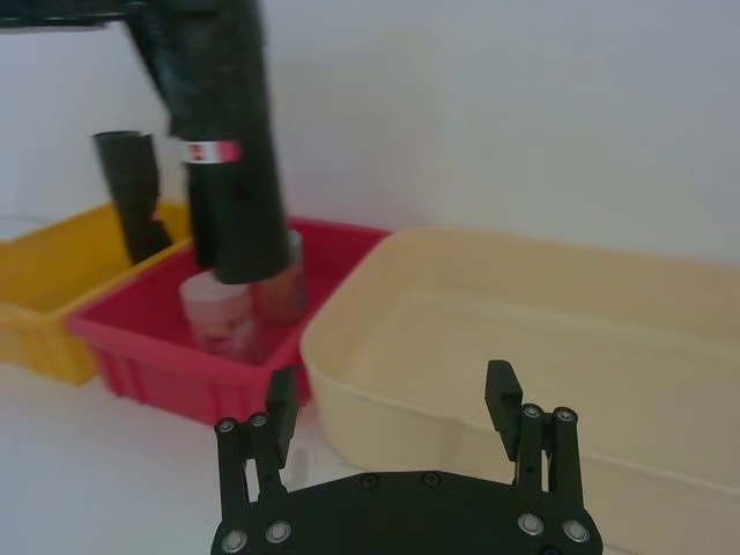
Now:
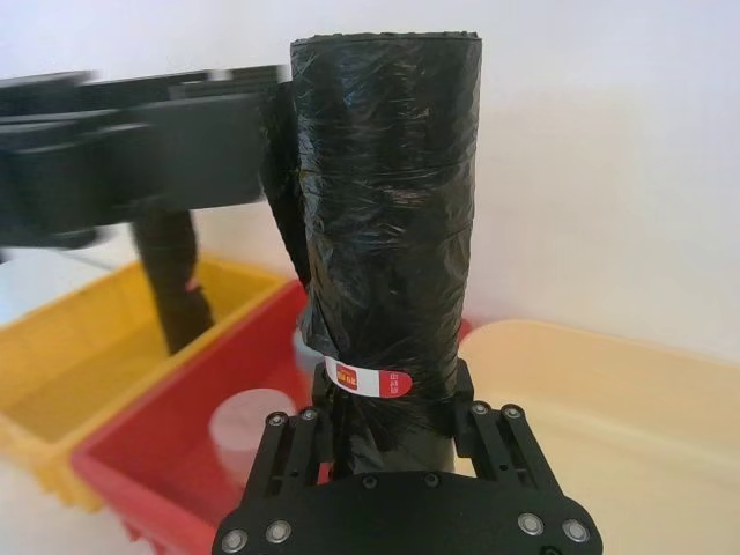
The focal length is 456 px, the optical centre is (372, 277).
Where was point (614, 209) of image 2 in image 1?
[440, 121]
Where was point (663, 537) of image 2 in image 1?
[493, 354]
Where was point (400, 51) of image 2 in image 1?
out of view
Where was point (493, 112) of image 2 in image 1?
[344, 53]
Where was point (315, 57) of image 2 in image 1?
moved
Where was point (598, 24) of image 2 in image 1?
out of view
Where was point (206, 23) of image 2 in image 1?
out of view
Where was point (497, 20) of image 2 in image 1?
out of view
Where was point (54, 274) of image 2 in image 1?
out of view
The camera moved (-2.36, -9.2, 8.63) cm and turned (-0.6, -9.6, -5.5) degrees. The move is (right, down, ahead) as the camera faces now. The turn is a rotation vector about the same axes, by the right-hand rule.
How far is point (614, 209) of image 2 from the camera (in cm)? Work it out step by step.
In image 1: (440, 121)
Lens distortion: small
With the camera's turn undone = (440, 121) rotated by (0.6, 9.6, 5.5) degrees = (537, 120)
Parallax in y = 120 - 209 = -89 px
Pixels from centre = 120 - 277 = -157 px
Depth = (focal length × move down - pixels from centre × move ahead) / parallax = (456 × (-9.2) - (-157) × 8.63) / (-89) = (-4195.2 - (-1354.91)) / (-89) = -2840.29 / (-89) = 31.9 cm
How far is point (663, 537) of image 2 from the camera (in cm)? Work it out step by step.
In image 1: (493, 354)
Lens distortion: small
With the camera's turn undone = (493, 354) rotated by (0.6, 9.6, 5.5) degrees = (571, 369)
Parallax in y = 369 - 537 = -168 px
Pixels from centre = 369 - 277 = 92 px
Depth = (focal length × move down - pixels from centre × move ahead) / parallax = (456 × (-9.2) - 92 × 8.63) / (-168) = (-4195.2 - 793.96) / (-168) = -4989.16 / (-168) = 29.7 cm
